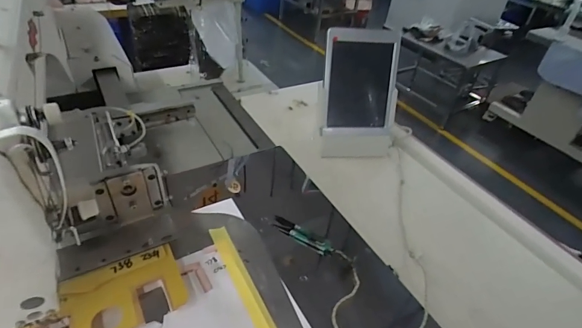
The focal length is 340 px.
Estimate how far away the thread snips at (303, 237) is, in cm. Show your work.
Opposite edges: (274, 218), (332, 252)
Physical span ≈ 10.6 cm
Span in the image = sqrt((332 - 274)^2 + (252 - 218)^2) = 67 px
Depth = focal length * physical span / span in the image = 340 * 10.6 / 67 = 53.8 cm
